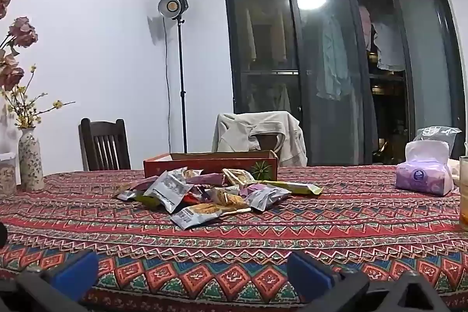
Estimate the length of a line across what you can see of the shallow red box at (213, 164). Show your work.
Actual span ≈ 33.0 cm
Edges: (143, 163), (278, 165)
Span in pixels = sqrt((278 - 143)^2 + (165 - 163)^2) = 135 px
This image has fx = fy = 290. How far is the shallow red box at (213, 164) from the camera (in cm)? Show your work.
Depth = focal length * actual span / span in pixels = 290 * 33.0 / 135 = 70.9 cm
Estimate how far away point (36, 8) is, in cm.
87.7
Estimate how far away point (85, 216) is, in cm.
50.9
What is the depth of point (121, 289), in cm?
27.8
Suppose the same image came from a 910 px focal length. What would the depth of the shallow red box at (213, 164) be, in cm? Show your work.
Depth = focal length * actual span / span in pixels = 910 * 33.0 / 135 = 222.4 cm
